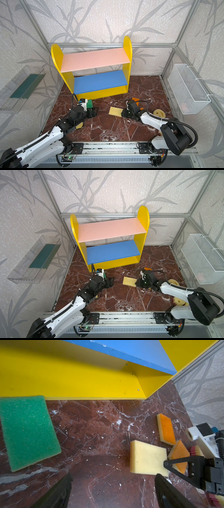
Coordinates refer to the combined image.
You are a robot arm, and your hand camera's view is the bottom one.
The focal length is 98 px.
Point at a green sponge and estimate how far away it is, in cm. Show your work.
Position in the image: (26, 430)
Edges: (21, 397), (36, 462)
Apparent span = sqrt((36 - 21)^2 + (462 - 397)^2) = 67 px
Actual span ≈ 11.7 cm
Depth = focal length * actual span / apparent span = 98 * 11.7 / 67 = 17.1 cm
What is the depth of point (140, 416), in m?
0.372
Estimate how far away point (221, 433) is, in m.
0.250
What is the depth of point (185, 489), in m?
0.347
